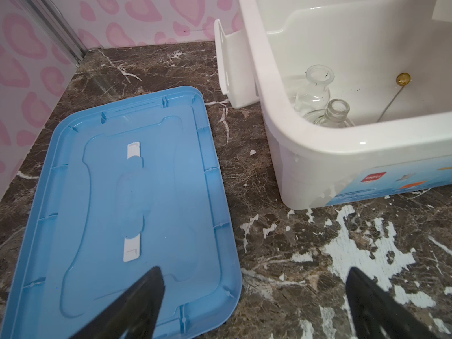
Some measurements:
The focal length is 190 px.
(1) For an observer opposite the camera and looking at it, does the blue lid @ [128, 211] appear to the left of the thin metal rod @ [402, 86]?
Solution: No
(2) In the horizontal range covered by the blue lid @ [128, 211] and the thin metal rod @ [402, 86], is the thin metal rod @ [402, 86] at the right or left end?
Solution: Right
